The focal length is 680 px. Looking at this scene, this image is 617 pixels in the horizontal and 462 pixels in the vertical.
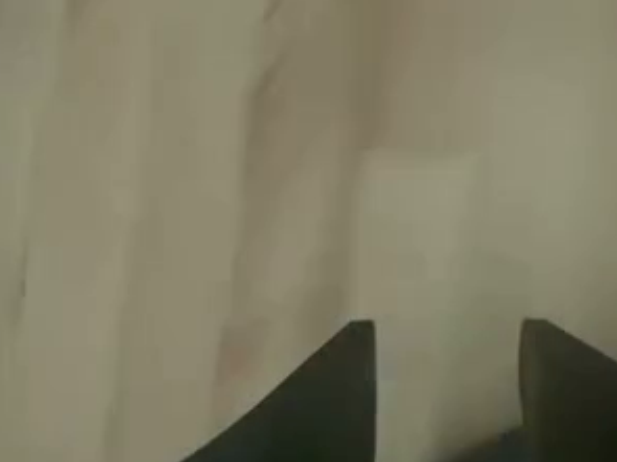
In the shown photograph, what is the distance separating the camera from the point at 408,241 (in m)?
0.27

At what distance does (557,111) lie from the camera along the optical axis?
25.8 centimetres

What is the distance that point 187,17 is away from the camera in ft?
1.01

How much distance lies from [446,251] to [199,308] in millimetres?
107

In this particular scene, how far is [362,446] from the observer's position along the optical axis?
87 millimetres

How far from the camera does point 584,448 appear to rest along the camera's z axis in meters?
0.08

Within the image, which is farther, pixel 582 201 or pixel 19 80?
pixel 19 80

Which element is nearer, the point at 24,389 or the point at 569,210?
the point at 569,210

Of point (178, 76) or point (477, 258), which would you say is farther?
point (178, 76)

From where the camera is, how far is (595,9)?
0.846ft

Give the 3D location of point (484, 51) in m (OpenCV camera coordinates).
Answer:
(0.072, -0.074, 0.269)

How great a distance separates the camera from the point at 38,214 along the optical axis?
321mm

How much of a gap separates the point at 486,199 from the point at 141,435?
0.17 metres

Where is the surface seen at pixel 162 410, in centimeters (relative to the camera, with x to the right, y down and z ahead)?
(-6.0, 7.6, 29.4)

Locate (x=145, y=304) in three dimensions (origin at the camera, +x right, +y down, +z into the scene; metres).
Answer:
(-0.069, 0.031, 0.301)

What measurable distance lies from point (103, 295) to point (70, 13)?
0.13 meters

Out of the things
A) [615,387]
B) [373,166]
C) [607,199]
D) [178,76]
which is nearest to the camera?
[615,387]

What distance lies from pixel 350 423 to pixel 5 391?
282 mm

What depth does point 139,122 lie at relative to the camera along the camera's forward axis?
0.31 meters

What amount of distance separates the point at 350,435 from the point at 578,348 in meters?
0.04

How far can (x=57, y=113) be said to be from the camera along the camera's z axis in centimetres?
32.4

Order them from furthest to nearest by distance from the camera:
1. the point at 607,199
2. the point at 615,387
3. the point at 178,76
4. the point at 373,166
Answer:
the point at 178,76
the point at 373,166
the point at 607,199
the point at 615,387

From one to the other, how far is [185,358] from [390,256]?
0.319 ft
